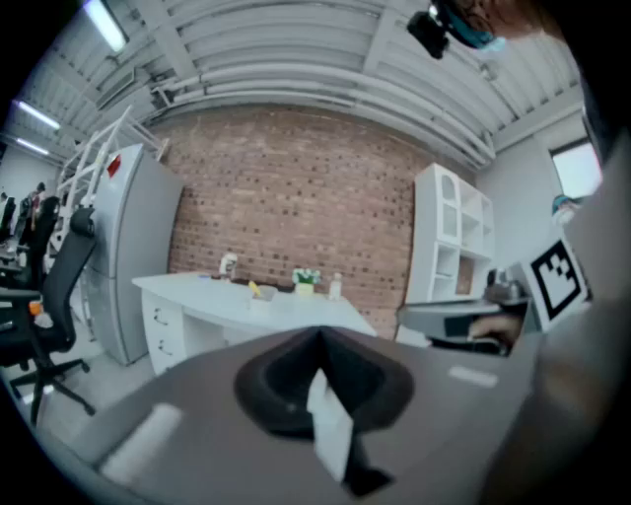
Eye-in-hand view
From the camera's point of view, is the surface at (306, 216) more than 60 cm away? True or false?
True.
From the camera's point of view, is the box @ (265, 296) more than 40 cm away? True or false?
True.
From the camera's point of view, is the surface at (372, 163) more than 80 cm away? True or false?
True.
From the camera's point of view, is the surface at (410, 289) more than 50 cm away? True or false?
True.
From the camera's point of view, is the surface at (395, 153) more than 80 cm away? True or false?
True.
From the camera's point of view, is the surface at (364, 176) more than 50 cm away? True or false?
True.
